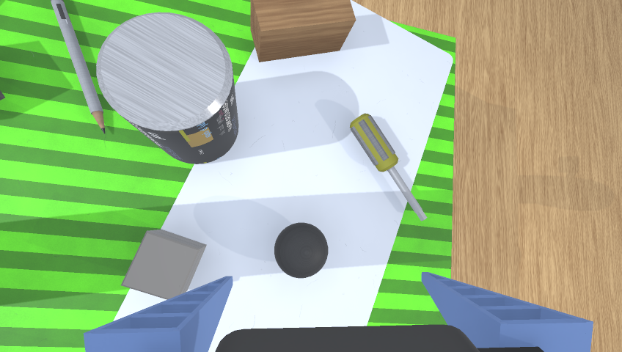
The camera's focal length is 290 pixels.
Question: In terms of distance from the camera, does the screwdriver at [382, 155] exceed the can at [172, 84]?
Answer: yes

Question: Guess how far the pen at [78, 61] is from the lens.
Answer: 25.1 cm

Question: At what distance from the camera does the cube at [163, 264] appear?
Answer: 21.3 cm

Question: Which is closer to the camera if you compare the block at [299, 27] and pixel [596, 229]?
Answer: the block at [299, 27]

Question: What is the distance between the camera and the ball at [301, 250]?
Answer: 22.9 cm

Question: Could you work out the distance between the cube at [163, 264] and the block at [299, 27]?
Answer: 22.3 cm

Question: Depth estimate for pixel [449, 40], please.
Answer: 34.9 cm

